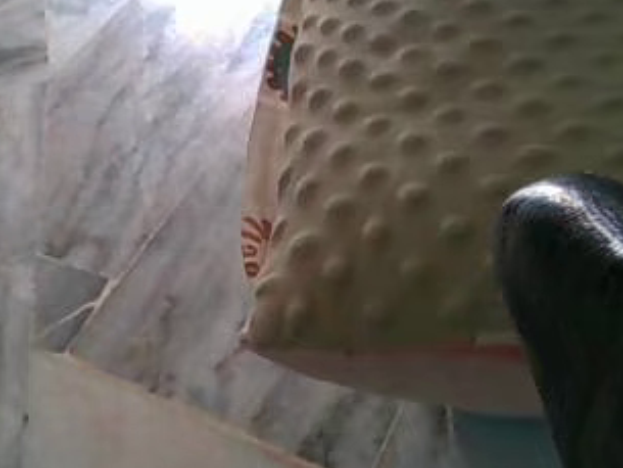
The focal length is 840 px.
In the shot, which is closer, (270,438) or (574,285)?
(574,285)

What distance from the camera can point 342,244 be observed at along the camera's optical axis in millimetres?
292

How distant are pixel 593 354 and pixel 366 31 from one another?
11.83 inches

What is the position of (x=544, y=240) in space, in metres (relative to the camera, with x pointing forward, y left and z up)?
(0.097, -0.025, -0.001)

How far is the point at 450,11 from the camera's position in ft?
1.200

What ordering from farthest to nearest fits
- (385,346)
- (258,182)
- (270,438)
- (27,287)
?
1. (27,287)
2. (270,438)
3. (258,182)
4. (385,346)

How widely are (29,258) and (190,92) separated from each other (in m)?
0.305

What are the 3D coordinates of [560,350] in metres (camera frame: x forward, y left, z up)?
(0.094, -0.026, -0.012)

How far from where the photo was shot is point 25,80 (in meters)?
1.137

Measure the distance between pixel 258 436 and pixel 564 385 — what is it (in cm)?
67.7

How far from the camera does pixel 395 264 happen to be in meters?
0.286

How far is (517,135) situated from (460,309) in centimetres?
6.7

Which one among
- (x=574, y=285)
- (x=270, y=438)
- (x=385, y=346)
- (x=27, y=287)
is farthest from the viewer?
(x=27, y=287)

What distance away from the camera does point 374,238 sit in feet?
0.950

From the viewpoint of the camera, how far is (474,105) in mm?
320

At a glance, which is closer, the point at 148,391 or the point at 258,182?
the point at 258,182

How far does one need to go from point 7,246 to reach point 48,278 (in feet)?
0.264

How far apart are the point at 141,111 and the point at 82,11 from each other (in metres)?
0.303

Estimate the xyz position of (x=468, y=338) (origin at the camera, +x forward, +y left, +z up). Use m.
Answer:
(0.291, -0.051, -0.034)

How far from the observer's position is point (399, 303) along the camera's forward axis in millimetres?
285

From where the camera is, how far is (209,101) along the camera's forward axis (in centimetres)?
104.7

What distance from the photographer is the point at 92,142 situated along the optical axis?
102.7 cm
